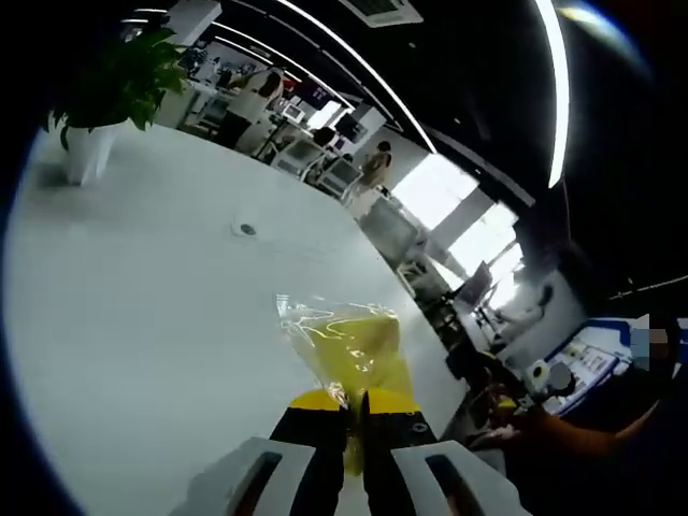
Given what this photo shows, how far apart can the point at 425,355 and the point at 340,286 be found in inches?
13.50

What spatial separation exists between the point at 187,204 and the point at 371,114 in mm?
5998

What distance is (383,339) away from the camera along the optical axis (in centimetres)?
12.1

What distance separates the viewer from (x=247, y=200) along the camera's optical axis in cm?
56.4

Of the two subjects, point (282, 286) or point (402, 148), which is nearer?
point (282, 286)

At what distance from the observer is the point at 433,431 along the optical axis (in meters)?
0.42

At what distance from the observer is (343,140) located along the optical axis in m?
3.15

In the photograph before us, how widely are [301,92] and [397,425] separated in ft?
10.98

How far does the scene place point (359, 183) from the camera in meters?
3.26

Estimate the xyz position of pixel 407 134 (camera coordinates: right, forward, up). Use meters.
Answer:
(1.369, 4.981, 3.725)

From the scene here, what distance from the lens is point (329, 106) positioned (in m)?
5.04

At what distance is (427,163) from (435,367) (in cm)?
523.8

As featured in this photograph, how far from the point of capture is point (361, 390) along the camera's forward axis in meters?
0.10

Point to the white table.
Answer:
[129,323]

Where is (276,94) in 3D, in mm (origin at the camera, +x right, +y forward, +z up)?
(-841, 1729, 1964)

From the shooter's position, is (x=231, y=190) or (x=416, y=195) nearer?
(x=231, y=190)

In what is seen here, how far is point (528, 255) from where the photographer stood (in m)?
0.78
